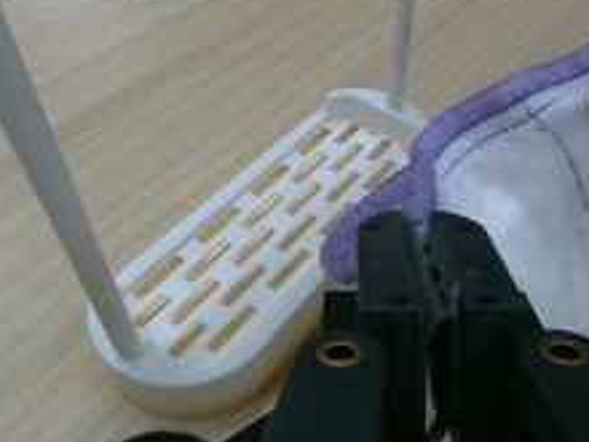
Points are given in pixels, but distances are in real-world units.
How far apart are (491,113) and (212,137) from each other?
185 mm

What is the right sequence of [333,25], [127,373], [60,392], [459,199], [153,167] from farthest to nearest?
[333,25]
[153,167]
[60,392]
[127,373]
[459,199]

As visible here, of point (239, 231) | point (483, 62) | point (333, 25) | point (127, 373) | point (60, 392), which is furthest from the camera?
point (333, 25)

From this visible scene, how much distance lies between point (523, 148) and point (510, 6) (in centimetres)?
29.0

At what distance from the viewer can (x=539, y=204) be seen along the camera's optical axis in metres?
0.13

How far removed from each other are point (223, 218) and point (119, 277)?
46 millimetres

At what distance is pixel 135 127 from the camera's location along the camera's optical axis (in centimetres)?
29.5

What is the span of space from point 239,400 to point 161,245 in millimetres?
67

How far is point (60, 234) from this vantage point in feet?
0.45

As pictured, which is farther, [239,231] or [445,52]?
[445,52]

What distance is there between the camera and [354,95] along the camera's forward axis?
268 millimetres

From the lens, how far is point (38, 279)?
0.24m

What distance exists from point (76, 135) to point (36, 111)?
0.627 ft

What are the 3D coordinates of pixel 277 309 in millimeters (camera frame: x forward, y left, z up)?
(198, 5, -30)

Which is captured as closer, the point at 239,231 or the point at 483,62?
the point at 239,231

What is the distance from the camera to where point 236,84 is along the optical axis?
31.8 centimetres

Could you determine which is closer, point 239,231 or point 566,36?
point 239,231

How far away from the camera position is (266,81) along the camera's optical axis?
31.9 centimetres

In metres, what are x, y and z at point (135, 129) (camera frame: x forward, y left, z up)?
(0.294, 0.076, 0.044)

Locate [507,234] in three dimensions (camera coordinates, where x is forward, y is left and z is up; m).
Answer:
(0.127, -0.048, -0.003)

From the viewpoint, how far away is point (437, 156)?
0.12 meters

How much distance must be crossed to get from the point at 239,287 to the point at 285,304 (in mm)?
26

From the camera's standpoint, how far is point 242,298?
0.21 meters
